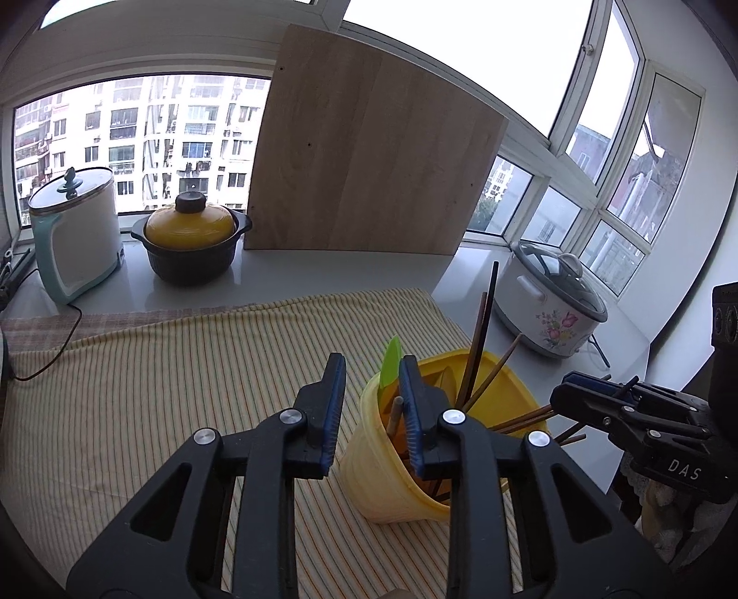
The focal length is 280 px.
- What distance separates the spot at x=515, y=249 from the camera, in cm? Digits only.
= 53.2
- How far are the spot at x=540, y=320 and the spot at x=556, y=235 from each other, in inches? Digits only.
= 46.4
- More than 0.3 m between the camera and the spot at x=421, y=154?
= Yes
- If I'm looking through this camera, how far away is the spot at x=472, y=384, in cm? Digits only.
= 22.6
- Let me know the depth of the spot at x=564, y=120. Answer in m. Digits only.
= 0.717
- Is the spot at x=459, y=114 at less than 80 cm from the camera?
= Yes
